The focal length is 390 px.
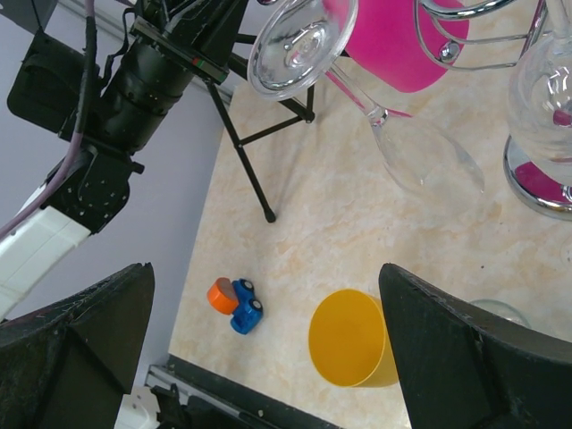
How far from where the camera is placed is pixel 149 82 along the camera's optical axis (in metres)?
0.318

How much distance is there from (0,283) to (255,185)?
45.2 centimetres

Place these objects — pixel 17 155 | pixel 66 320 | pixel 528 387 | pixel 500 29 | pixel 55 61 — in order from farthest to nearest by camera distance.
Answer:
pixel 17 155
pixel 500 29
pixel 55 61
pixel 66 320
pixel 528 387

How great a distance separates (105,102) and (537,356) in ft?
1.174

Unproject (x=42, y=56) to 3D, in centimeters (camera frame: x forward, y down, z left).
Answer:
(29.9, -12.6, 19.4)

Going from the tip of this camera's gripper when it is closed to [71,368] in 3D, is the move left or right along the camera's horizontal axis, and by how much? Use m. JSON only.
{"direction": "left", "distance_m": 0.040}

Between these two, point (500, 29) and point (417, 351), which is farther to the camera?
point (500, 29)

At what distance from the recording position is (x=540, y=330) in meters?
0.372

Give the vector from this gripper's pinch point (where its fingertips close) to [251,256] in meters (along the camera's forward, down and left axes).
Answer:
(0.599, 0.059, 0.058)

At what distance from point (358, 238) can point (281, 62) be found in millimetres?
398

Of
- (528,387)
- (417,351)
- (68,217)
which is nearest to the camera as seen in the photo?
(528,387)

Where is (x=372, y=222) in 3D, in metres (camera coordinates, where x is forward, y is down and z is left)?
(0.562, 0.011, -0.124)

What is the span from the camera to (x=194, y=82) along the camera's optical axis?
1.019 meters

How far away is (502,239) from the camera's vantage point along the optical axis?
42.4 cm

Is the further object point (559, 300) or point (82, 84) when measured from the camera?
point (559, 300)

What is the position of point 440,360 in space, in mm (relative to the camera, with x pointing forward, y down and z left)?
(96, 36, -38)

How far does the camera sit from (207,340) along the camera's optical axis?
30.14 inches

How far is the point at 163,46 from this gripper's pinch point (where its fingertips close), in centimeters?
21.9

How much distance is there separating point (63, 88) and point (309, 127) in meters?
0.490

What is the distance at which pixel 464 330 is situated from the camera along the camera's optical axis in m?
0.085

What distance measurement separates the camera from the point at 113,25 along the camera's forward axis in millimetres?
880

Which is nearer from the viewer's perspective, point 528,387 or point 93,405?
point 528,387

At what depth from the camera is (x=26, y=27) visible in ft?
1.914

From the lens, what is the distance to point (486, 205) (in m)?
0.449

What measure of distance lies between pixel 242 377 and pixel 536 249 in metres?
0.482

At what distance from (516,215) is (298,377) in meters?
0.361

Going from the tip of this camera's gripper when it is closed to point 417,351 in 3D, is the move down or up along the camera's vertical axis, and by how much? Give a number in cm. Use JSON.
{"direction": "down", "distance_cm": 1.8}
